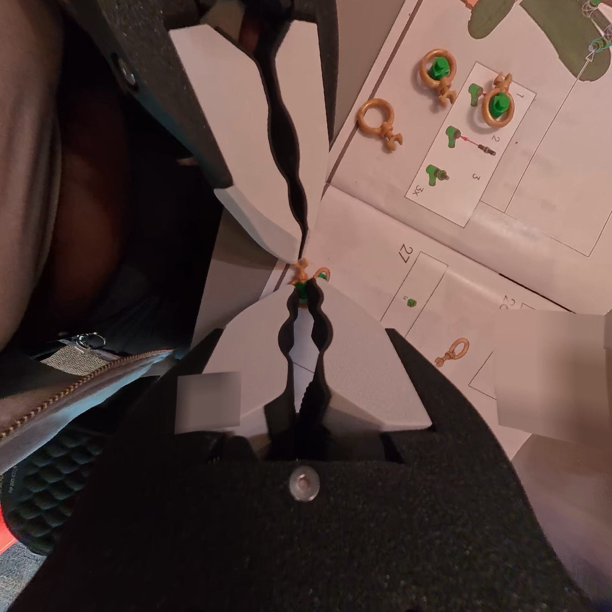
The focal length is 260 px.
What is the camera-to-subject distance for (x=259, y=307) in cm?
10.5

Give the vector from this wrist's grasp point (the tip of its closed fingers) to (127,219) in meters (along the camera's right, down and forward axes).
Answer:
(-0.129, -0.053, 0.045)

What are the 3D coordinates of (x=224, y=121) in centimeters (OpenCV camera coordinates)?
(-2.7, -6.1, 8.5)

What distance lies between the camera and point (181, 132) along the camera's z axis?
0.255 ft

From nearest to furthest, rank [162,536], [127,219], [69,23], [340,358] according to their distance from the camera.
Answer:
1. [162,536]
2. [340,358]
3. [69,23]
4. [127,219]

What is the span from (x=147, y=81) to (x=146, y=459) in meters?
0.094

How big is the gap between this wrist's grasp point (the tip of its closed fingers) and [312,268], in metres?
0.014

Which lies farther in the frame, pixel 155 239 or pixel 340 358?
pixel 155 239

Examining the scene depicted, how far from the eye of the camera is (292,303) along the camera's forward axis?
118 mm

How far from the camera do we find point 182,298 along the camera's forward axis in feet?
0.846

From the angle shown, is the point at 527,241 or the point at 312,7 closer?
the point at 312,7

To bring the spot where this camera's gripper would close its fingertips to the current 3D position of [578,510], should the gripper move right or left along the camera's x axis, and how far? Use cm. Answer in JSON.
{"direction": "right", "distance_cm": 16.7}

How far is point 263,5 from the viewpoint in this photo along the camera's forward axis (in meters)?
0.091

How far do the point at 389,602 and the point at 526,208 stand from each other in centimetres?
18.1

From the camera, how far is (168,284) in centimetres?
23.9

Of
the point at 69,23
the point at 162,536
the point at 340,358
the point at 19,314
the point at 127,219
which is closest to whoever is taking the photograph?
the point at 162,536

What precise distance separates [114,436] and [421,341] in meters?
0.146

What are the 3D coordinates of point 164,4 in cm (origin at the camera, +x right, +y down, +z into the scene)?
(-3.7, -7.8, 6.6)

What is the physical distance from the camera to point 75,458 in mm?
206

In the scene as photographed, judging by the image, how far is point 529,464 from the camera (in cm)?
15.5

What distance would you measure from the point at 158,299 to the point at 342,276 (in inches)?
7.48

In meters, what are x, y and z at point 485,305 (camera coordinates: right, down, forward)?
(0.104, 0.000, 0.148)

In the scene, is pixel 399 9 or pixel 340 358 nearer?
pixel 340 358

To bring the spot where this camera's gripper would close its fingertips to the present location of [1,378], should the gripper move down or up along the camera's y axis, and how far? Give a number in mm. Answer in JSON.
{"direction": "down", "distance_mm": 46}

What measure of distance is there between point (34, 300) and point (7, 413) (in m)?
0.110

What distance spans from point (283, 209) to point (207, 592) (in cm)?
11.3

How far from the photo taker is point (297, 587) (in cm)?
3.8
